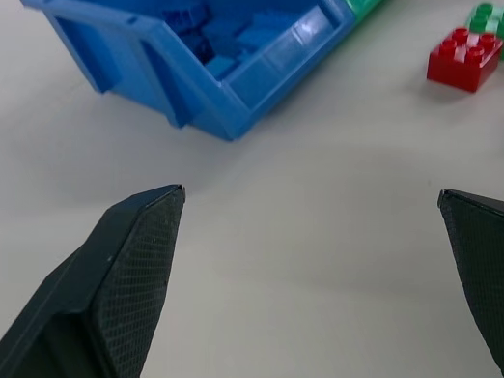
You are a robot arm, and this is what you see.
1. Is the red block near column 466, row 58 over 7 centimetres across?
nope
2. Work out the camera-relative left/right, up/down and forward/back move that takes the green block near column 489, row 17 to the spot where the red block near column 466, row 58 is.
left by 2.7 centimetres, then down by 3.4 centimetres, then back by 2.5 centimetres
